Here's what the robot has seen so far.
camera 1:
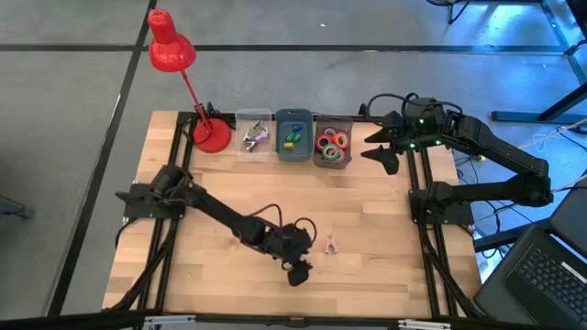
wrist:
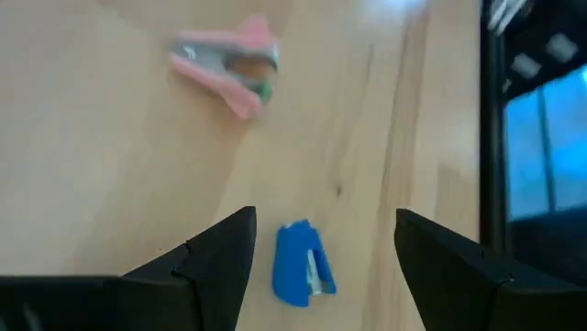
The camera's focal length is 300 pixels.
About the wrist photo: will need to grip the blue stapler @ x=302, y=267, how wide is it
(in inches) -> ~1 inch
